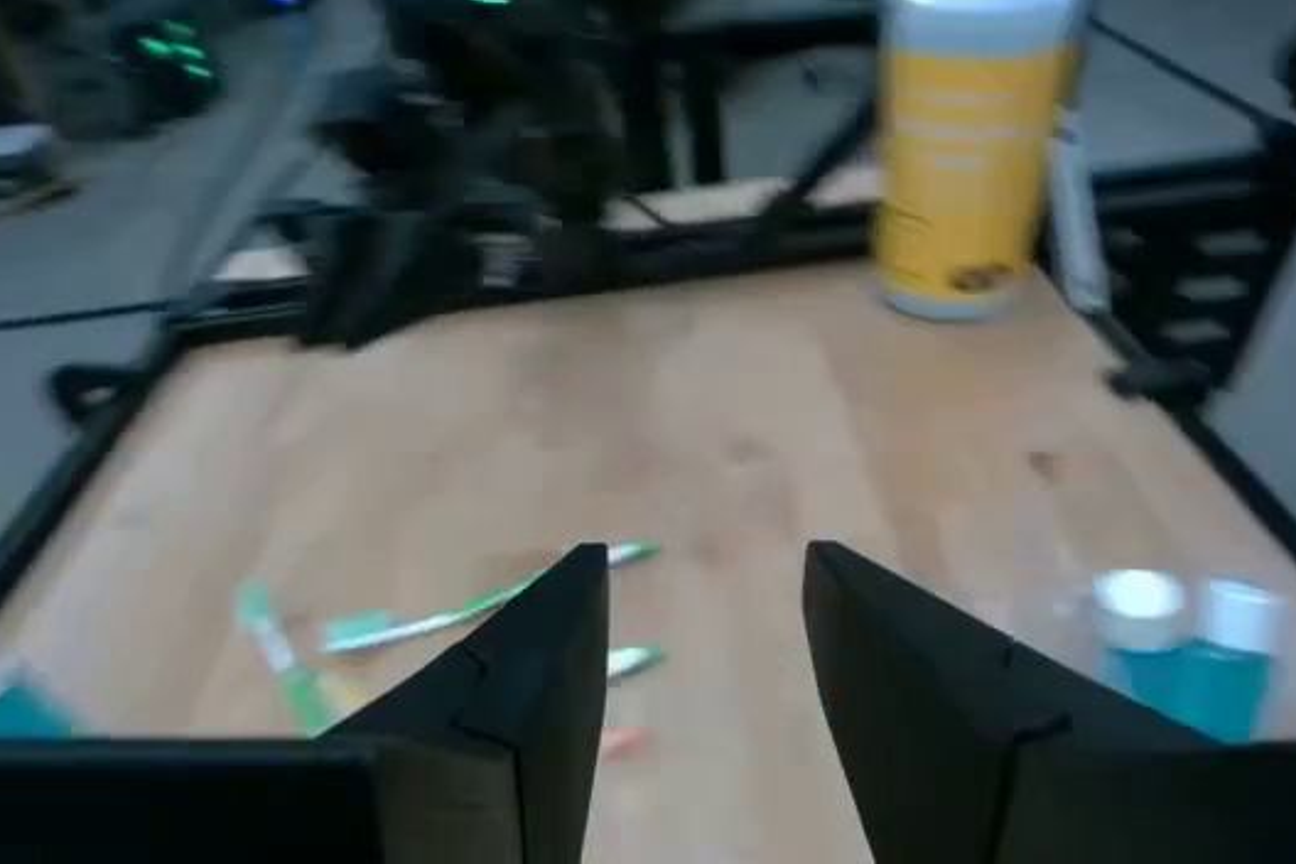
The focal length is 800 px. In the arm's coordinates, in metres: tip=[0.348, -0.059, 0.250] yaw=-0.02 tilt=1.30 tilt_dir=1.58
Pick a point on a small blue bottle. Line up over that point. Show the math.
Small blue bottle: at (1228, 659)
Where the gripper would land: below the image
Error right in the image ≈ 0.183 m
Error up in the image ≈ 0.101 m
Image right, in the arm's axes = (cos(yaw), sin(yaw)) = (cos(-0.02), sin(-0.02)) = (1.000, -0.020)
Image up, in the arm's axes = (-sin(yaw), cos(yaw)) = (0.020, 1.000)
Move = error right * image right + error up * image up = 0.183 * (1.000, -0.020) + 0.101 * (0.020, 1.000) = (0.185, 0.097) m
New position = tip + move = (0.348, -0.059) + (0.185, 0.097) = (0.533, 0.038) m
Length of the move = sqrt(0.185^2 + 0.097^2) = 0.209 m
Lined up before the move (within 0.02 m)? 0.209 >= 0.02, so no
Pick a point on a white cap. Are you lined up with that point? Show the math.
White cap: at (1137, 592)
Where the gripper would land: below the image
Error right in the image ≈ 0.172 m
Error up in the image ≈ 0.138 m
Image right, in the arm's axes = (cos(yaw), sin(yaw)) = (cos(-0.02), sin(-0.02)) = (1.000, -0.020)
Image up, in the arm's axes = (-sin(yaw), cos(yaw)) = (0.020, 1.000)
Move = error right * image right + error up * image up = 0.172 * (1.000, -0.020) + 0.138 * (0.020, 1.000) = (0.175, 0.135) m
New position = tip + move = (0.348, -0.059) + (0.175, 0.135) = (0.523, 0.076) m
Length of the move = sqrt(0.175^2 + 0.135^2) = 0.221 m
Lined up (within 0.02 m)? 0.221 >= 0.02, so no
